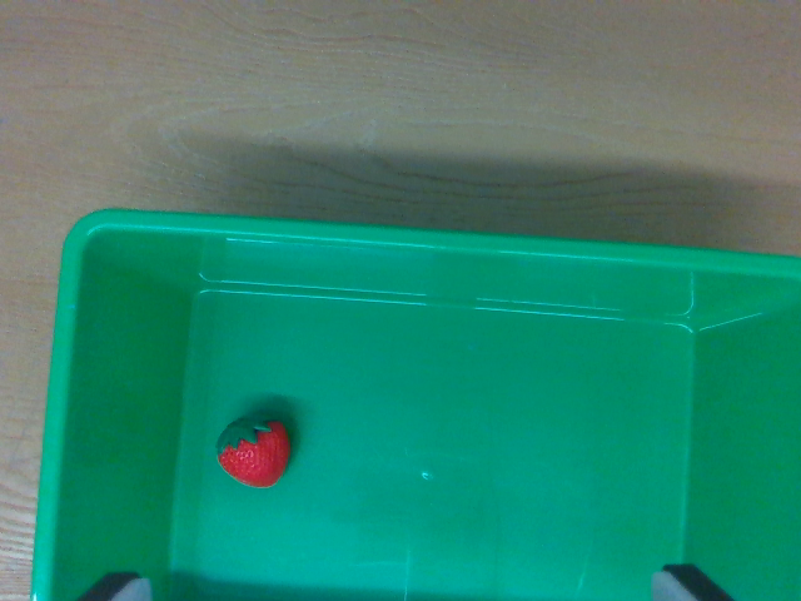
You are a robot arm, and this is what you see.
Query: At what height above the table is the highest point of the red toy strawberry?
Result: 49 mm.
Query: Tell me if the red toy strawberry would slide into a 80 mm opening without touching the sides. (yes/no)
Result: Yes.
